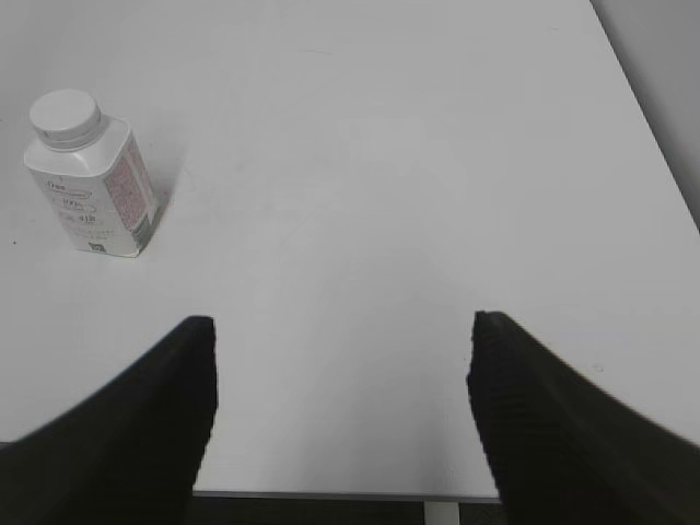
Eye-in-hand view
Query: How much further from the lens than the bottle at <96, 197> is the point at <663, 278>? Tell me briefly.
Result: The point at <663, 278> is farther by 67 mm.
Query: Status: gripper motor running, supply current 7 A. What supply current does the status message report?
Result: The status message reports a supply current of 7 A.
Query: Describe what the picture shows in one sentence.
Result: A white bottle with printed sides stands toward the left of a mostly empty white table, with two dark gripper fingers reaching in from the bottom corners.
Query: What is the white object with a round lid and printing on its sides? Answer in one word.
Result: Bottle
